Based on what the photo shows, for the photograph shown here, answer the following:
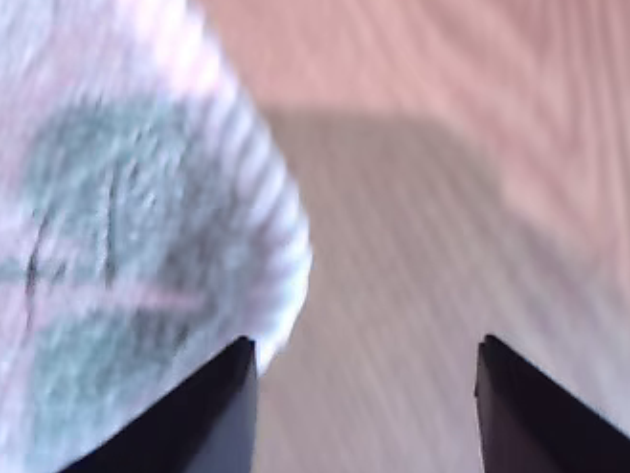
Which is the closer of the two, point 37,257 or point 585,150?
point 37,257

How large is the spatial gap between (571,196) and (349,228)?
5.8 centimetres

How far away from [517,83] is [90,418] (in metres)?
0.119

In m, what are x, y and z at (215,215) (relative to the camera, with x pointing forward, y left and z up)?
(0.181, 0.021, 0.004)

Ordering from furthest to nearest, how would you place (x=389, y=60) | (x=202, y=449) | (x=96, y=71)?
(x=389, y=60)
(x=96, y=71)
(x=202, y=449)

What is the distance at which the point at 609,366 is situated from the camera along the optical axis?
22.2 cm

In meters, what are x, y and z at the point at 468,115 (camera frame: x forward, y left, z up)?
(0.196, -0.035, 0.028)

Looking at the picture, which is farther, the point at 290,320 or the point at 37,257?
the point at 290,320

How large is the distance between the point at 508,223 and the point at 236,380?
10.8 centimetres

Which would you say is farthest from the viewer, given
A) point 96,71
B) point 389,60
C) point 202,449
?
point 389,60

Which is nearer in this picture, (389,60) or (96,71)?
(96,71)

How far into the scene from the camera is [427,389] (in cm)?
20.6

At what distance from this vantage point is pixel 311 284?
191 mm

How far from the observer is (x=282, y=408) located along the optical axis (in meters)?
0.194

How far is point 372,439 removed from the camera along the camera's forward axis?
0.203 meters

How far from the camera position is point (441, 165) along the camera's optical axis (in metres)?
0.196

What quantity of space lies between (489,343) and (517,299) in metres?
0.084

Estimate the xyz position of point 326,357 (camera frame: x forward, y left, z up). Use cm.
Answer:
(19.5, -0.3, -2.7)

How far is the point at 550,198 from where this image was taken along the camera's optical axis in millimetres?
208

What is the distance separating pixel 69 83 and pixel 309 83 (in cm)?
4.8

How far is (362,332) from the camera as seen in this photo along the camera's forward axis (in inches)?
7.78

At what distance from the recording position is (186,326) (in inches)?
7.21

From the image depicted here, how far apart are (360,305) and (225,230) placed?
0.036m
